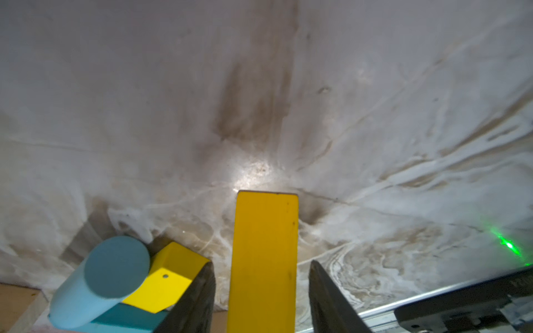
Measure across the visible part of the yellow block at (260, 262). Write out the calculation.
Real size ~ 2.8 cm
Edges: (232, 261), (296, 264)
Size in the image = sqrt((296 - 232)**2 + (264 - 261)**2) = 64 px
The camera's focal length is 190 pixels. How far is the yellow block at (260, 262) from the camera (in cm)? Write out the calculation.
Depth = focal length * real size / size in the image = 190 * 2.8 / 64 = 8.3 cm
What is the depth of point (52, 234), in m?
0.11
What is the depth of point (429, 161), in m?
0.08
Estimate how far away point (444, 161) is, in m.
0.08
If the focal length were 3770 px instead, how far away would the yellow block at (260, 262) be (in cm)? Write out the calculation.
Depth = focal length * real size / size in the image = 3770 * 2.8 / 64 = 164.9 cm
